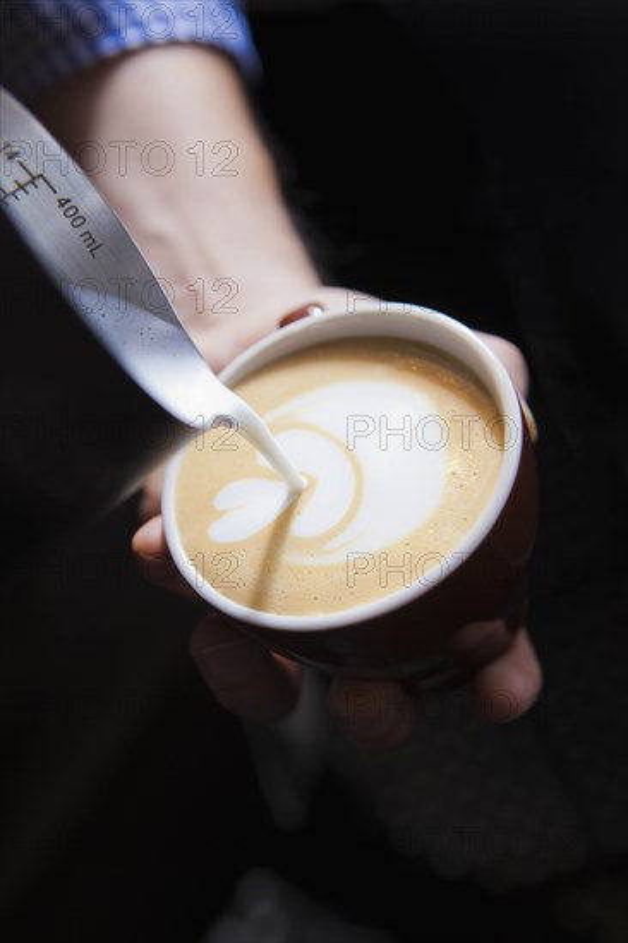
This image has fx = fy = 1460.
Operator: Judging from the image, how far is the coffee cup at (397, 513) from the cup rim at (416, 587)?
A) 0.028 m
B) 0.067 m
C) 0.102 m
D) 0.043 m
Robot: A)
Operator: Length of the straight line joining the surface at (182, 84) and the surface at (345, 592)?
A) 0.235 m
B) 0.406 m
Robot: A)
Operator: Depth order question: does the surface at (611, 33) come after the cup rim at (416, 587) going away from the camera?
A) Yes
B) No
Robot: A)
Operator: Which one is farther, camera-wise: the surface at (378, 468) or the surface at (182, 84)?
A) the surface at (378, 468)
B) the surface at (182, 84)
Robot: B)
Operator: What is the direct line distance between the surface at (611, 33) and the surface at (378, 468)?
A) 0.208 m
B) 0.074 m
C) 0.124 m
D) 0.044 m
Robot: A)
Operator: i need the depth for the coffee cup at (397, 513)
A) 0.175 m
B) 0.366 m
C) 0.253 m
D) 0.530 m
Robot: B)
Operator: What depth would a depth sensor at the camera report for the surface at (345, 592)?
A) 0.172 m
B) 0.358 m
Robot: B)
